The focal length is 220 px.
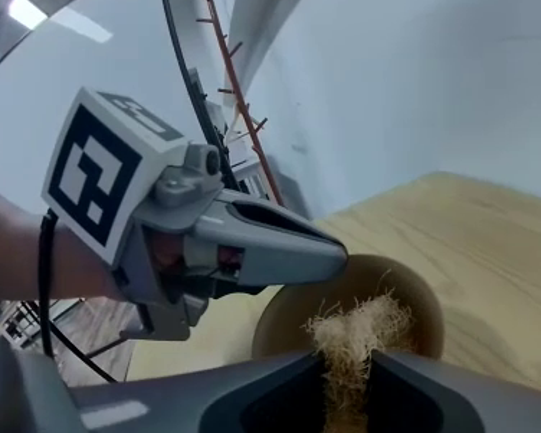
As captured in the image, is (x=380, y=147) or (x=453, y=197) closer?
(x=453, y=197)

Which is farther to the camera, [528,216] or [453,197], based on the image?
[453,197]

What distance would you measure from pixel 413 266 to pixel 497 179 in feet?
0.83

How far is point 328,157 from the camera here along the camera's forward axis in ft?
2.94

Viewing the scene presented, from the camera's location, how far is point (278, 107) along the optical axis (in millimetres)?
1261

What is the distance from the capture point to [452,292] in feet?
0.46

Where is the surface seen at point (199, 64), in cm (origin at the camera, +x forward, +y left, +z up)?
(234.3, 90.1, 170.2)

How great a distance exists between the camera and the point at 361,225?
0.998 ft

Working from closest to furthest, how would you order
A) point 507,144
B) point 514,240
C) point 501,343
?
point 501,343 → point 514,240 → point 507,144

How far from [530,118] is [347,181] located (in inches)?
26.40

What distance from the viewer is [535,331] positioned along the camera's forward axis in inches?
2.61

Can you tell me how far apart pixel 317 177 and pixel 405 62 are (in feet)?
2.66

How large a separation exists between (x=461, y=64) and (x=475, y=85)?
4.5 cm

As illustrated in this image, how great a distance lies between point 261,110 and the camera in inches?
67.99

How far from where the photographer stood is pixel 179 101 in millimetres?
2092

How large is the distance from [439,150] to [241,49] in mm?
1380

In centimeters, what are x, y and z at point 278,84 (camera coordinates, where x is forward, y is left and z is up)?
(110.1, -0.6, 69.7)

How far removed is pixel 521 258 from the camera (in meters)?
0.12

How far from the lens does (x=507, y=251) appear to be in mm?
135

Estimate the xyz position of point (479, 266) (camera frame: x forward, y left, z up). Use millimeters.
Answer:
(143, -201, -47)

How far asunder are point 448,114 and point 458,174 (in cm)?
11.9

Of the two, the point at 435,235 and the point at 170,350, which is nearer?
the point at 435,235

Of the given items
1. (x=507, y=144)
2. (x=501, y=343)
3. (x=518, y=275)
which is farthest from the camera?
(x=507, y=144)
